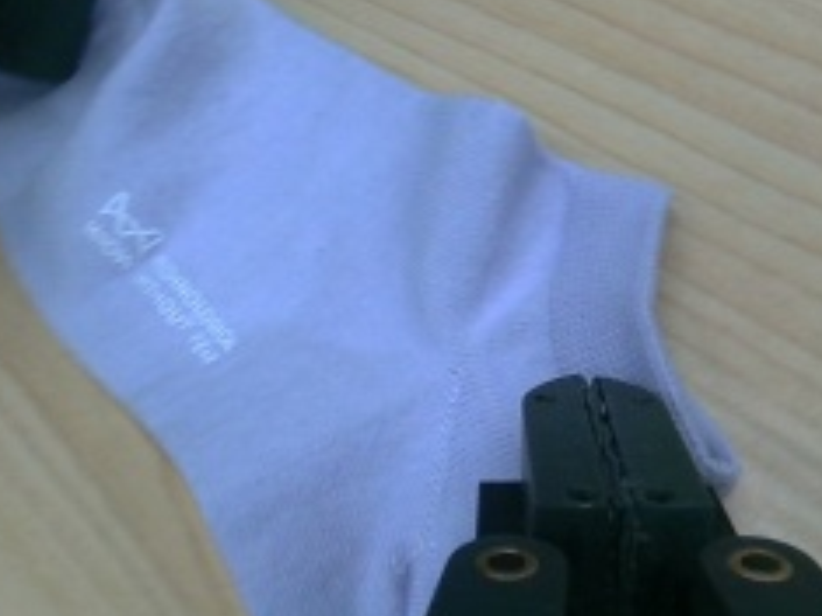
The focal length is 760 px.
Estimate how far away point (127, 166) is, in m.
0.15
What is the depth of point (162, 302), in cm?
12.7
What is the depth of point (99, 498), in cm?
12.6
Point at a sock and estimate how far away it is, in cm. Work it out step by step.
Location: (313, 250)
Edge pixels: (139, 418), (538, 147)
Apparent span = sqrt((538 - 139)^2 + (418 - 147)^2) = 482 px
Physical span: about 7.8 cm
Depth = focal length * physical span / apparent span = 760 * 7.8 / 482 = 12.3 cm
